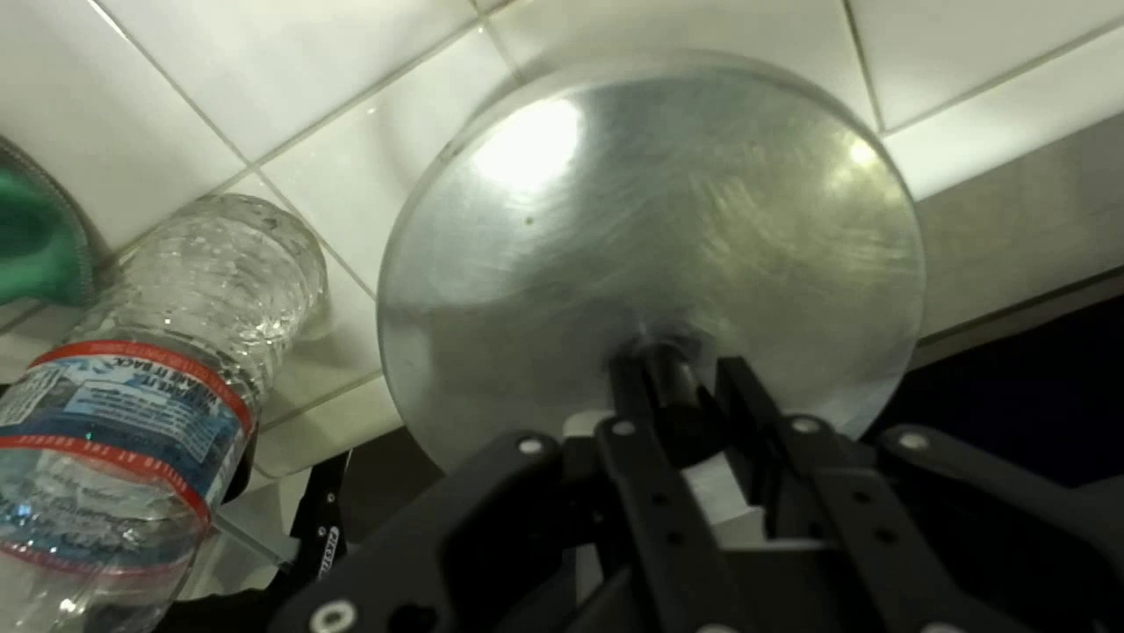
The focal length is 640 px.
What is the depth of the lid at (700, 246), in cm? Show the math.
Actual span: about 13.6 cm
Edges: (380, 273), (919, 229)
Apparent span = sqrt((919 - 380)^2 + (273 - 229)^2) = 541 px
Distance from the camera = focal length * actual span / apparent span = 640 * 13.6 / 541 = 16.1 cm
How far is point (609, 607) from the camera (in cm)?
8.5
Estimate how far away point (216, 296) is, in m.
0.234
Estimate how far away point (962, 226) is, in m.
1.350
